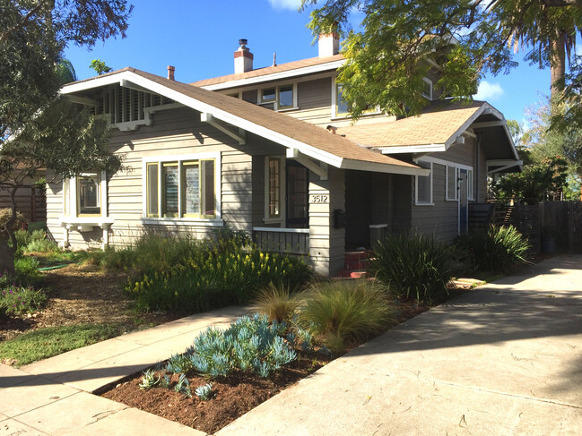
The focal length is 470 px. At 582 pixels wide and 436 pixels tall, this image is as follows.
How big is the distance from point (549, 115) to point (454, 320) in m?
32.3

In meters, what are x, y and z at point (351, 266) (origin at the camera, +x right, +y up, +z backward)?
(1.31, -1.04, -10.15)

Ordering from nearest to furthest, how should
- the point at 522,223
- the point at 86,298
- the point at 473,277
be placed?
1. the point at 86,298
2. the point at 473,277
3. the point at 522,223

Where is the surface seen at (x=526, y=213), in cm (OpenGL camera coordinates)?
(738, 14, -1480)

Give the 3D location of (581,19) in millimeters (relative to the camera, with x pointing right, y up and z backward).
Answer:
(4174, 2861, -6797)

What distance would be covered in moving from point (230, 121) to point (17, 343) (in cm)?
580

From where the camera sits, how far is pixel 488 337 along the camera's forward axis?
221 inches

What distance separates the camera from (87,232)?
1331 centimetres

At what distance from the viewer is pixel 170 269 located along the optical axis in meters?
8.43

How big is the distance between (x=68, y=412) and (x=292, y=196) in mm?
8745

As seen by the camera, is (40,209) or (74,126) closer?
(74,126)

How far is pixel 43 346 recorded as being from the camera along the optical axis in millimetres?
5232

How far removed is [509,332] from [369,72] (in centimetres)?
520

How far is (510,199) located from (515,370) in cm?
1410

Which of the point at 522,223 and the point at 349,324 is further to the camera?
the point at 522,223

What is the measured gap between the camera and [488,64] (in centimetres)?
854

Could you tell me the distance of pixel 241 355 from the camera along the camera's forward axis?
13.8 feet

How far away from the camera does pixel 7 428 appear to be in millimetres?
3440

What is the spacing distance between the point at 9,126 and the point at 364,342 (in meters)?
6.43

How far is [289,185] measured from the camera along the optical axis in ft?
38.9

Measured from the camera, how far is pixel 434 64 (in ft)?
34.6

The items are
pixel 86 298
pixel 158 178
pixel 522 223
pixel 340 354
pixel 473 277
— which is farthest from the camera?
pixel 522 223

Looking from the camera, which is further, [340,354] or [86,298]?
[86,298]
